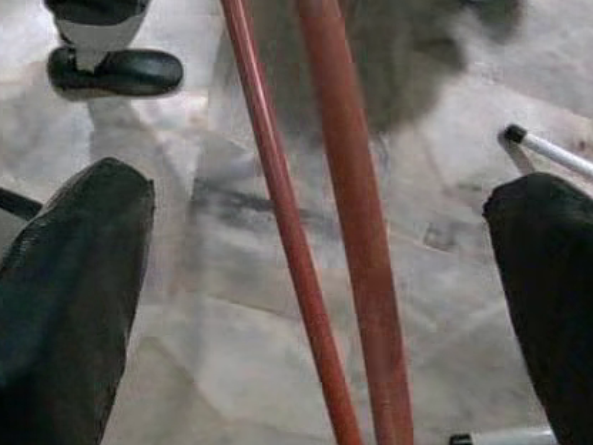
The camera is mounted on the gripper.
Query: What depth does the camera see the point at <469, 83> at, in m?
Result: approximately 0.974 m
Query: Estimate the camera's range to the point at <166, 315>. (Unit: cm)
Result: approximately 82.5 cm
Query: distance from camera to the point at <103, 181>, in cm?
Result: approximately 8.7 cm
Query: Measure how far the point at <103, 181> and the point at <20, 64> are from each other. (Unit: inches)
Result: approximately 33.4 in
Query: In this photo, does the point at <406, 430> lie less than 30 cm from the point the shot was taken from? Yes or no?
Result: yes
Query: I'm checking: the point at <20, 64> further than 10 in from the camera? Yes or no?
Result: yes
